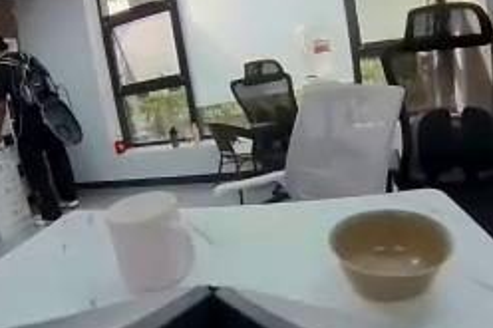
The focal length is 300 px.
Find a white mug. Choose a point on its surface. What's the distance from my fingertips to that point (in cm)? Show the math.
Where the fingertips would meet: pixel (196, 279), depth ≈ 10.7 cm
White mug: pixel (152, 239), depth ≈ 29.8 cm
Forward = object depth - fingertip depth = 29.8 - 10.7 = 19.1 cm
Right of the fingertips ≈ -5.9 cm
Down from the fingertips ≈ 5.2 cm
Distance = √(forward² + right² + down²) = √(19.1² + (-5.9)² + 5.2²) = 20.7 cm
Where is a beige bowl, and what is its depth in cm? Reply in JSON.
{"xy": [388, 255], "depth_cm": 28.6}
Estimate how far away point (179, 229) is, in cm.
32.3
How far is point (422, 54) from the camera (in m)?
0.994
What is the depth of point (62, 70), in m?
3.165
